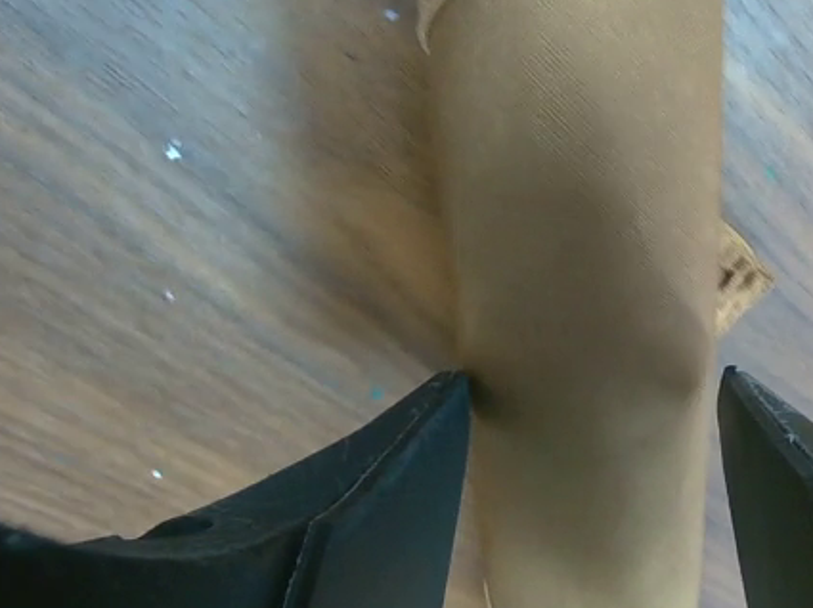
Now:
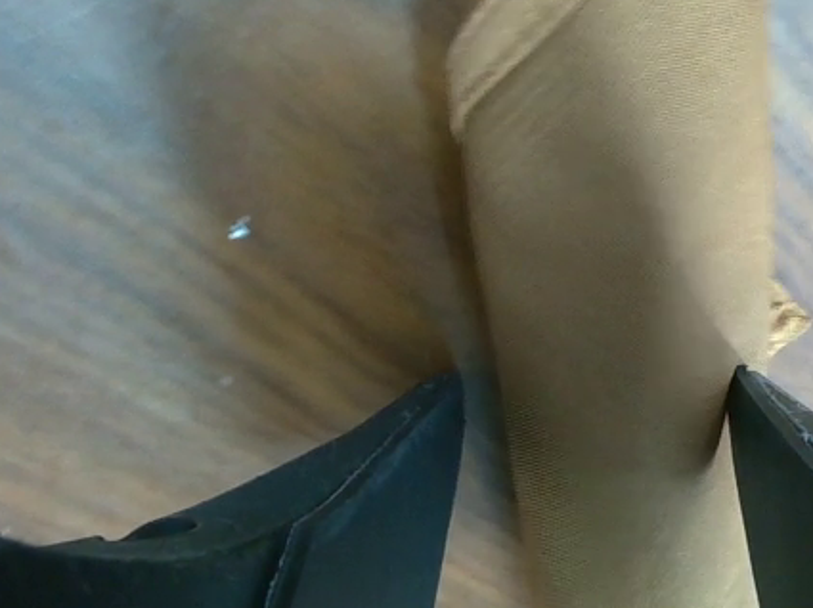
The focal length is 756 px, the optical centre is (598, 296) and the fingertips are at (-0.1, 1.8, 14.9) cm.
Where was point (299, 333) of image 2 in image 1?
[235, 254]
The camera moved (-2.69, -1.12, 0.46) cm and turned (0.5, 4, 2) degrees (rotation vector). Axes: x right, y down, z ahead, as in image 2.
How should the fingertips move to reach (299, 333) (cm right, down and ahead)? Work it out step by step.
Same point in image 1: (235, 254)
Lens distortion: small
Without the rotation = (235, 254) rotated by (-0.5, -4, -2) degrees = (167, 273)
Disparity in x = 167 − 299 = -132 px
Pixels from centre = 167 − 598 = -431 px
Depth = (focal length × move right − pixels from centre × move ahead) / disparity = (756 × (-2.69) − (-431) × 0.46) / (-132) = (-2033.64 − (-198.26)) / (-132) = -1835.38 / (-132) = 13.9 cm
Right of the camera = (x − centre x) × depth / focal length = (299 − 598) × 13.9 / 756 = -5.5 cm
Down from the camera = (y − centre y) × depth / focal length = (333 − 296) × 13.9 / 756 = 0.7 cm
From the fingertips = (right, down, depth) − fingertips = (-5.5, 0.7, 13.9) − (-0.1, 1.8, 14.9) = (-5.4, -1.1, -1.0) cm
Between the fingers? no
